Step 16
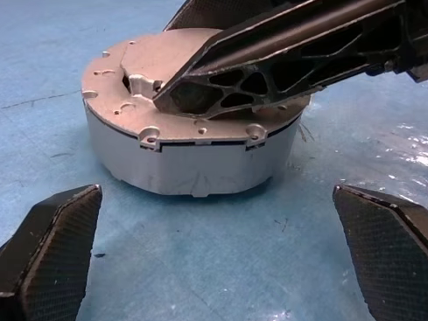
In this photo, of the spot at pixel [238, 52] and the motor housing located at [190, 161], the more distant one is the motor housing located at [190, 161].
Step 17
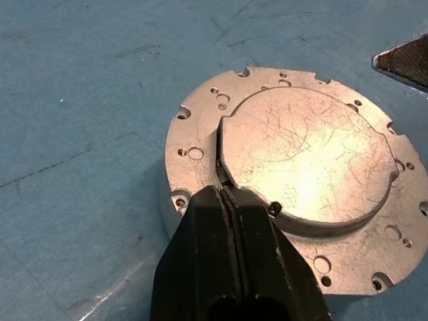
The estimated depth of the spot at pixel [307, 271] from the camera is 6.9 cm.
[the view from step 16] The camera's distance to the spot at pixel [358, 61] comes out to 9.8 cm.
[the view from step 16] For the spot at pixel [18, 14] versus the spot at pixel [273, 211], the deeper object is the spot at pixel [18, 14].
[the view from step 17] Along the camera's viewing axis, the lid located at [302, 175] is 11.1 cm out.
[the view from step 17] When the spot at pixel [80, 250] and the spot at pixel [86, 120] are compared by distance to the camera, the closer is the spot at pixel [80, 250].
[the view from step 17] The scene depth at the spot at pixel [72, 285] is 12.0 cm.
